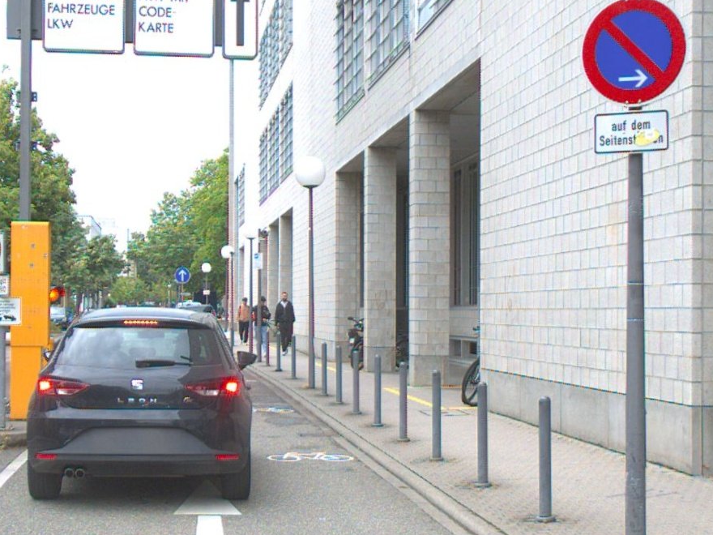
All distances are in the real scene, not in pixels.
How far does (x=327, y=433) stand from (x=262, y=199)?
44.0 meters

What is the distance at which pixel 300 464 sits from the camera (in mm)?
12576

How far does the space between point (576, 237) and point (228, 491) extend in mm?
6008

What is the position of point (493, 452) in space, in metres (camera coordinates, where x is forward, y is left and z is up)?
(13.08, -1.37, -1.76)

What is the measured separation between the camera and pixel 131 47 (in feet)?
54.1

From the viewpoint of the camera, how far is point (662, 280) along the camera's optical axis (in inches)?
474

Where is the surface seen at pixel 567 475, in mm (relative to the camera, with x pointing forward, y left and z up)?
(11329, -1818, -1705)

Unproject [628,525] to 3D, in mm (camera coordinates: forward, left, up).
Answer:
(8750, -1804, -1637)

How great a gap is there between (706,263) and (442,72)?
10540 millimetres

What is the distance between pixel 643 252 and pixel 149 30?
7.32 meters

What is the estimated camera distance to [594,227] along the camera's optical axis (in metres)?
13.9

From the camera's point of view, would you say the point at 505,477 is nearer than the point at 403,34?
Yes

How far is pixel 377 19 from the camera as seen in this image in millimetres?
28999

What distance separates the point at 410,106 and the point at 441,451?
1219cm

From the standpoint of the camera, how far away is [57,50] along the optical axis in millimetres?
16440

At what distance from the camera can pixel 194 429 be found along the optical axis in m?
9.42

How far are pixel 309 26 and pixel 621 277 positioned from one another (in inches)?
1127

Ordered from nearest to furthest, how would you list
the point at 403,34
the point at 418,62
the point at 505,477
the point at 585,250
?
1. the point at 505,477
2. the point at 585,250
3. the point at 418,62
4. the point at 403,34

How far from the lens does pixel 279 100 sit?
50361 millimetres

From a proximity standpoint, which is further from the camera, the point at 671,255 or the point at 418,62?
the point at 418,62

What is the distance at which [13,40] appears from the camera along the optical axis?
16495mm

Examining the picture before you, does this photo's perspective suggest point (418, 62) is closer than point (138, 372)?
No

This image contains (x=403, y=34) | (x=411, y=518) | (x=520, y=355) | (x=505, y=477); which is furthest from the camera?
(x=403, y=34)
